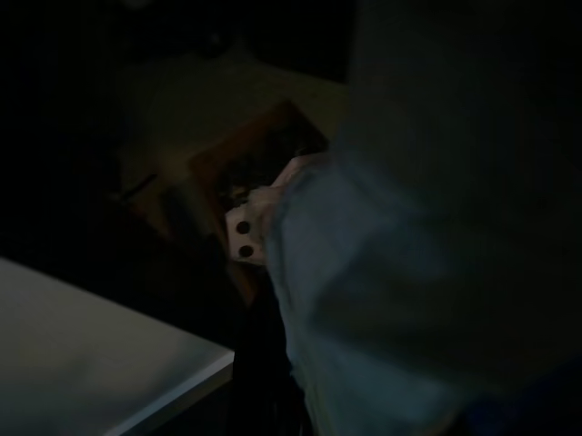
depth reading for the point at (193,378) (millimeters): 720
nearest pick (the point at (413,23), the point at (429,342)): point at (429,342)
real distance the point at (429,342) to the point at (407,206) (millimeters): 32
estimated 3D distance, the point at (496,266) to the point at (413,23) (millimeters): 74
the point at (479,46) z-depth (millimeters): 98
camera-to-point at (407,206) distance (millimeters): 87
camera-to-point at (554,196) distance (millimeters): 91
